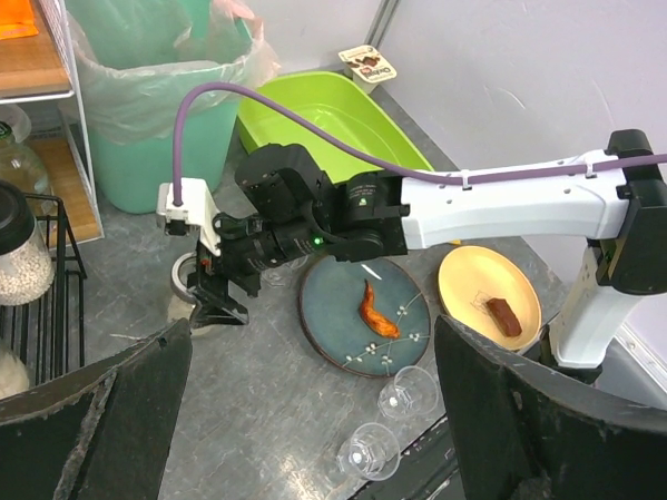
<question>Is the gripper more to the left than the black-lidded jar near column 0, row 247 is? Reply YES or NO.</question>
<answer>NO</answer>
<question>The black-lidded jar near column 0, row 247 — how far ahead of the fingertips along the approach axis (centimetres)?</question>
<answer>15.3</answer>
